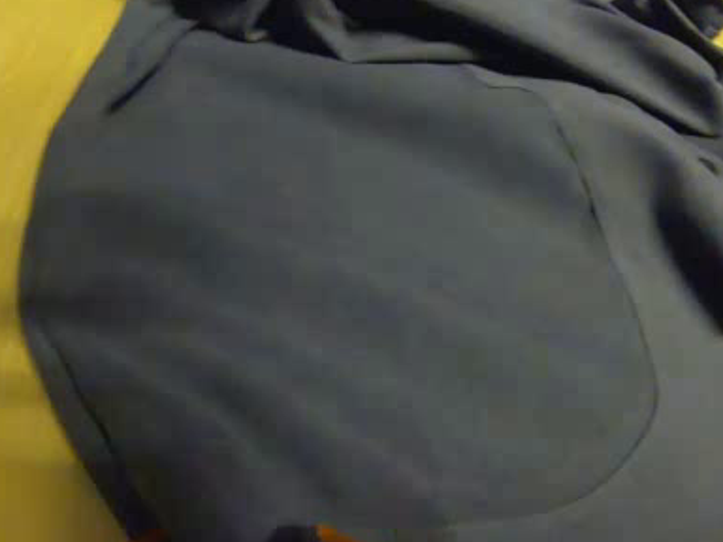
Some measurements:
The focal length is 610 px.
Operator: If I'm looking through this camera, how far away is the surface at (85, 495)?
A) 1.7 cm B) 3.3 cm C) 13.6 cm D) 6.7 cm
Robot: C) 13.6 cm
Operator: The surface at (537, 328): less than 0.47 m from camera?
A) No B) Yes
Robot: B) Yes
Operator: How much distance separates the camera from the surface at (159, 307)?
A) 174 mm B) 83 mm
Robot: A) 174 mm
